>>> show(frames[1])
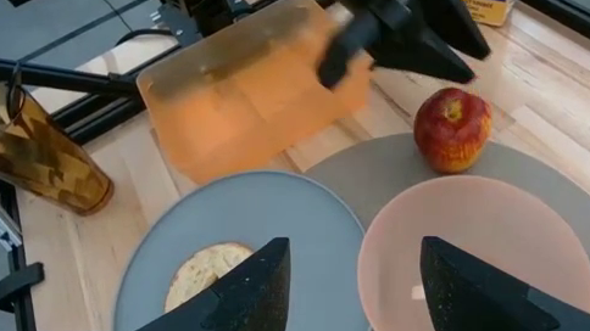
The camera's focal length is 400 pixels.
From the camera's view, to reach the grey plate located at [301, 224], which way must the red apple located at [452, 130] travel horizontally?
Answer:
left
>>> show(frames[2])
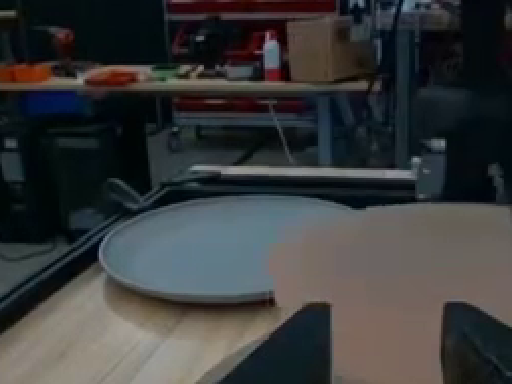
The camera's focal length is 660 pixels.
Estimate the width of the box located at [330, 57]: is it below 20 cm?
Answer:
no
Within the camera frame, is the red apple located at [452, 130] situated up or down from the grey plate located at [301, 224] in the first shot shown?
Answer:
up
